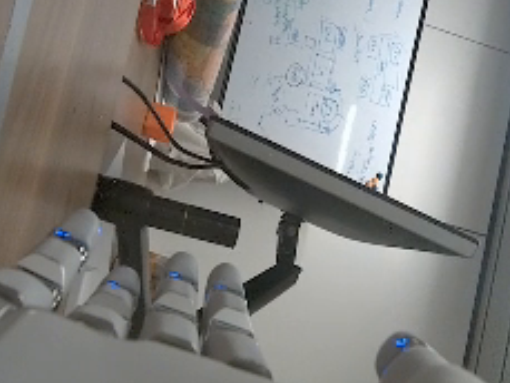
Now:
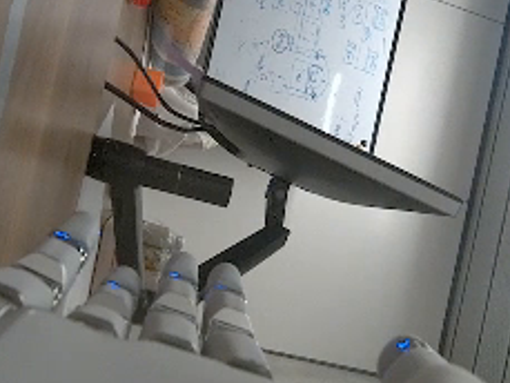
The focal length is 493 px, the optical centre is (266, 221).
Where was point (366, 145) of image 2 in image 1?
[381, 179]
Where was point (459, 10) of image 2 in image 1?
[474, 43]
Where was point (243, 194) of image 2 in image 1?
[252, 234]
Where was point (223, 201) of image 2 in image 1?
[230, 241]
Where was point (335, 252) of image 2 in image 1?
[351, 285]
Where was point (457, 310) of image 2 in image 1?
[478, 346]
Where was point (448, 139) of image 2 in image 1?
[465, 172]
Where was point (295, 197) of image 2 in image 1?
[306, 234]
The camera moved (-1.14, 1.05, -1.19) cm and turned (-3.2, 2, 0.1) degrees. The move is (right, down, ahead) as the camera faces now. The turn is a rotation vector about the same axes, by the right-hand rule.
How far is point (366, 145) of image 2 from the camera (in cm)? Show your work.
Same point in image 1: (381, 179)
Lens distortion: small, but non-square pixels can throw off triangulation
Depth ~ 211.0 cm
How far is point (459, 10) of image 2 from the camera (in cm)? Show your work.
Same point in image 1: (474, 43)
Lens distortion: small, but non-square pixels can throw off triangulation
Depth ~ 243.0 cm
